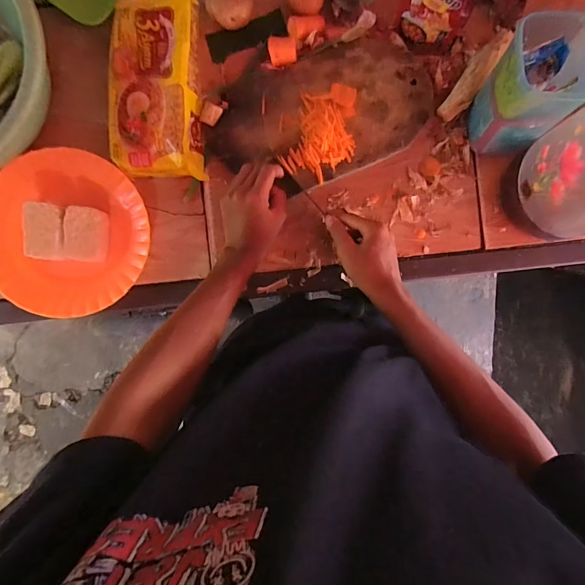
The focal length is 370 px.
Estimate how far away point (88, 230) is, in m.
0.47
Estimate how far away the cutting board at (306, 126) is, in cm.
51.3
